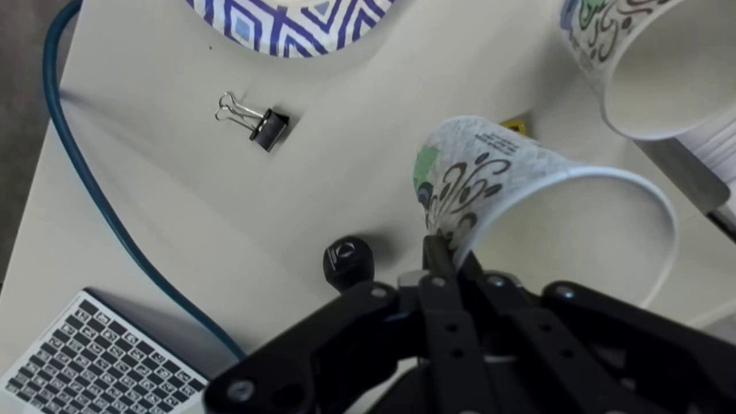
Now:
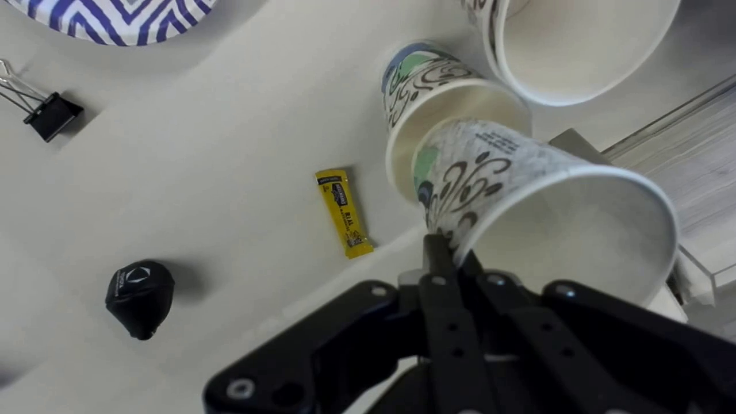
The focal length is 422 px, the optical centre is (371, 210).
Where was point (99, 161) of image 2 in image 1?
[304, 159]
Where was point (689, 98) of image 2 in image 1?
out of view
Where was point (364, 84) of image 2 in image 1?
[535, 28]
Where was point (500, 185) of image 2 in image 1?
moved
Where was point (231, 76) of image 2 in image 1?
[406, 55]
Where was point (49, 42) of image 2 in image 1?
[259, 67]
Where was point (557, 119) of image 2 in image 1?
out of view
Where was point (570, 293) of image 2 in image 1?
on the gripper
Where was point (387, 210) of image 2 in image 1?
[565, 152]
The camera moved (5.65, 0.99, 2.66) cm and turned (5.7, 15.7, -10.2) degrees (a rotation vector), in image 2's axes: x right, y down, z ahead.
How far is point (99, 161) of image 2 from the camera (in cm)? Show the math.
Match in image 1: (304, 159)
Lens distortion: small
Corrected for the turn = (304, 159) rotated by (-5.7, -15.7, 10.2) degrees = (186, 176)
Shift in x = 186 - 99 = 87 px
Pixels from centre = 186 - 371 = -185 px
Depth = (focal length * move right - pixels from centre * move ahead) / shift = (422 * 5.65 - (-185) * 2.66) / 87 = (2384.3 - (-492.1)) / 87 = 2876.4 / 87 = 33.1 cm
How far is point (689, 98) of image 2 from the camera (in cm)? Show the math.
Match in image 1: out of view, so can't triangulate
Depth by eye: about 39.0 cm
